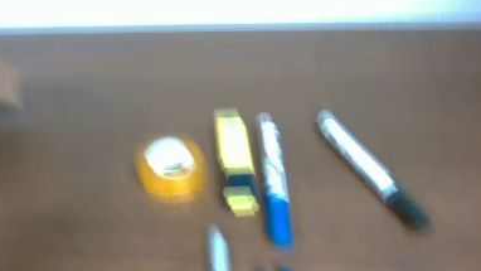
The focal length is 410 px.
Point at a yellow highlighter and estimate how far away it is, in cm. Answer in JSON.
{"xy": [241, 194], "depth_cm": 31.4}
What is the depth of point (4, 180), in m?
0.356
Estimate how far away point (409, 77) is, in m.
0.471
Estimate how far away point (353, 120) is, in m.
0.411
